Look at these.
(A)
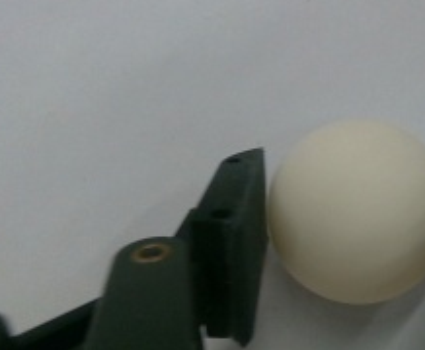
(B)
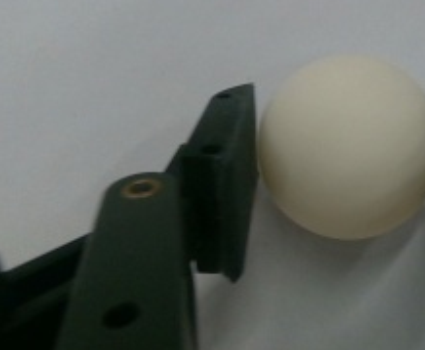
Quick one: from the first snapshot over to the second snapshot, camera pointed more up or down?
Down
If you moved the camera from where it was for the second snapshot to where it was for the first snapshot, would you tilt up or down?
Up
